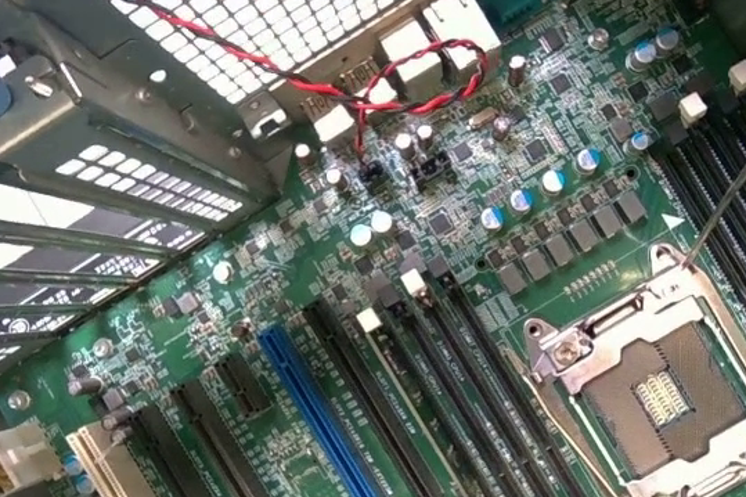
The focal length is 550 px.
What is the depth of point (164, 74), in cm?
14.2
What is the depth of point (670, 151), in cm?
20.1
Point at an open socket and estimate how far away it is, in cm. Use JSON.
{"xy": [674, 395], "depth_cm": 20.9}
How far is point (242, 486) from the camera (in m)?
0.217
